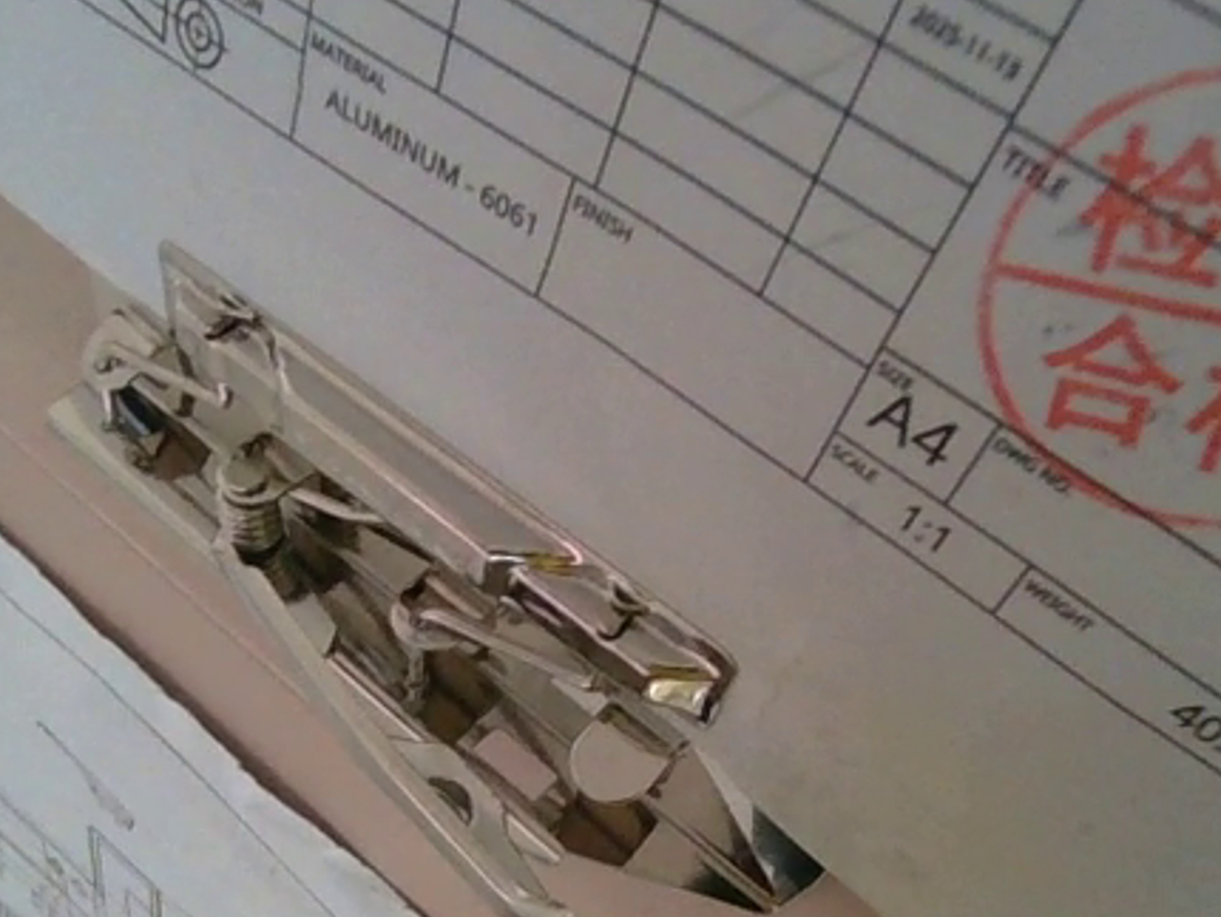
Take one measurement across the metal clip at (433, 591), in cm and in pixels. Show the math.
Actual span ≈ 8.5 cm
Opposite edges: (167, 309), (726, 902)
Span in the image = √((726 - 167)² + (902 - 309)²) = 815 px
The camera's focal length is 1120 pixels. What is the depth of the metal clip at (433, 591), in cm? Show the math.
Depth = focal length · actual span / span in the image = 1120 · 8.5 / 815 = 11.7 cm
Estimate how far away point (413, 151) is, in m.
0.09
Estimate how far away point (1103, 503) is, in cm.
6.9
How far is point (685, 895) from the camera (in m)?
0.11
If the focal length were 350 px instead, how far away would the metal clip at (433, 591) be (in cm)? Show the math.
Depth = focal length · actual span / span in the image = 350 · 8.5 / 815 = 3.7 cm
